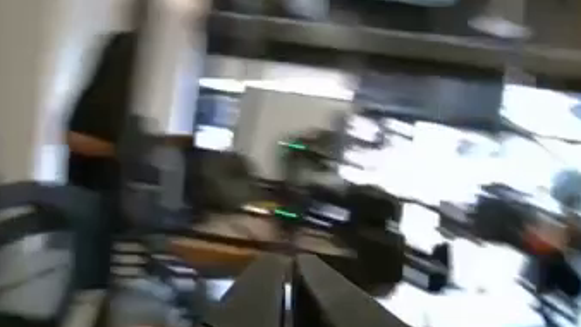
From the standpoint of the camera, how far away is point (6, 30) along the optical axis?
203.5 cm

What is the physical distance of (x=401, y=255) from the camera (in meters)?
0.587

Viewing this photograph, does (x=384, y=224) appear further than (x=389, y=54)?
No

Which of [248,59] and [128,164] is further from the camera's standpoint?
[248,59]

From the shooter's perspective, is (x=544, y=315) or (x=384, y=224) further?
(x=544, y=315)

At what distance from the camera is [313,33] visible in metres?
4.031

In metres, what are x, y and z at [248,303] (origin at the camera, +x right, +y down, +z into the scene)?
(-0.006, 0.021, 0.082)

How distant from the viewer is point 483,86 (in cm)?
397.1

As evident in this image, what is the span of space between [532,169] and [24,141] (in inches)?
125.41

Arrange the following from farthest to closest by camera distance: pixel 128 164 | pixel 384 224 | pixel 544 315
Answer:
pixel 544 315, pixel 128 164, pixel 384 224

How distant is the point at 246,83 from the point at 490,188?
5.863 ft

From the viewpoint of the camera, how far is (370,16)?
4.041 meters

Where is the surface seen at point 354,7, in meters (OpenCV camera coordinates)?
(0.442, -1.086, 4.043)

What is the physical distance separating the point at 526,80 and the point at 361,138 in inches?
47.23

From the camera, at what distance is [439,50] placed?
400.1cm

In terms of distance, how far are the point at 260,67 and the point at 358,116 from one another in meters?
0.776

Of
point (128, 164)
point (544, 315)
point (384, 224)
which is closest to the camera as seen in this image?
point (384, 224)

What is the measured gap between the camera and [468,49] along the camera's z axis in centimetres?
397.7

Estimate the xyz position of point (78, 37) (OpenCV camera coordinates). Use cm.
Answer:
(-84.3, -50.0, 218.7)

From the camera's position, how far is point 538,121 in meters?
3.893

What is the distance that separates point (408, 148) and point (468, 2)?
3.590 feet

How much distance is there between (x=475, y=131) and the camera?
396.2 cm

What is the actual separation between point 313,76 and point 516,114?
139.2 centimetres
